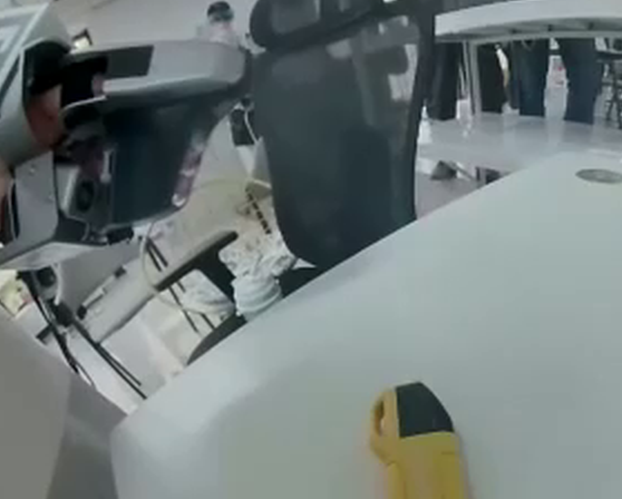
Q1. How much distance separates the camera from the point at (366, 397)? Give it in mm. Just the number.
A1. 163

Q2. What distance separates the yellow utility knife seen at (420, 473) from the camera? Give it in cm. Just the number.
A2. 8.8

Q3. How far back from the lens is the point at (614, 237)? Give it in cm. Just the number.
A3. 20.8

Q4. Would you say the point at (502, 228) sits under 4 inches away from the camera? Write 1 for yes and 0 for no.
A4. 0

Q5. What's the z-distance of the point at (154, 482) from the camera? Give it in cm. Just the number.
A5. 17.5

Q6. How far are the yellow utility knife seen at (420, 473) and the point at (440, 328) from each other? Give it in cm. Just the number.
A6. 11.1

